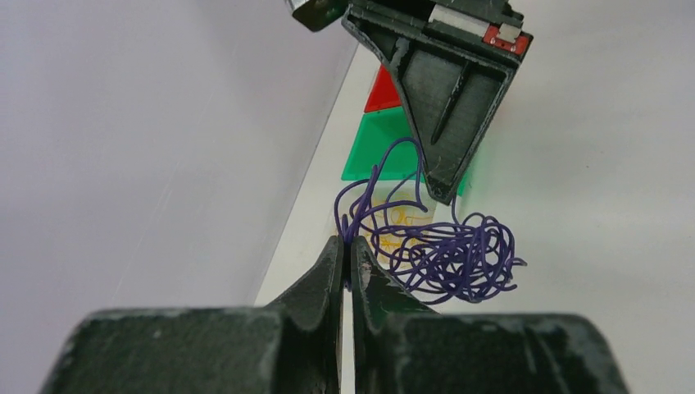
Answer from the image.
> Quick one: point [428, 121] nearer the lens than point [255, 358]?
No
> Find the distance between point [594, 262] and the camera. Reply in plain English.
As far as I can tell, point [594, 262] is 34.7 centimeters from the camera.
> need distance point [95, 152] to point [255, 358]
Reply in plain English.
In the real scene, point [95, 152] and point [255, 358] are separated by 65.2 centimeters, point to point.
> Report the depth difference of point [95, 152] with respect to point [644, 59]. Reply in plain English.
Along the optical axis, point [95, 152] is offset behind point [644, 59] by 15.2 centimeters.
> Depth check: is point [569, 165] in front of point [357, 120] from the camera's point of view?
Yes
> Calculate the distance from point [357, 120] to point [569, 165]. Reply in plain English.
The Euclidean distance from point [357, 120] to point [569, 165] measures 41.9 centimeters.
